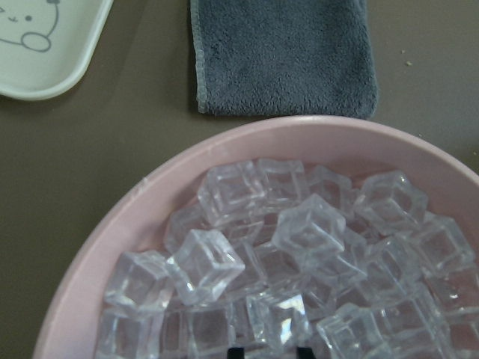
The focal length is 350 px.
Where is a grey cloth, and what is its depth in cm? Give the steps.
Position in the image: (275, 57)
Endpoints: (196, 59), (372, 59)
Apparent size = 372 - 196 = 176 px
Physical size ≈ 11.8 cm
Depth = focal length * physical size / apparent size = 350 * 11.8 / 176 = 23.5 cm
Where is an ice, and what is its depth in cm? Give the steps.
Position in the image: (205, 265)
Endpoints: (178, 292), (226, 240)
Apparent size = sqrt((226 - 178)^2 + (292 - 240)^2) = 71 px
Physical size ≈ 3.1 cm
Depth = focal length * physical size / apparent size = 350 * 3.1 / 71 = 15.3 cm
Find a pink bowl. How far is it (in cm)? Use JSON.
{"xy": [356, 147], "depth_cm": 14.9}
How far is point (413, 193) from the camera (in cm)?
15.8
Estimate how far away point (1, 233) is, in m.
0.20
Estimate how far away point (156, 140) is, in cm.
22.3
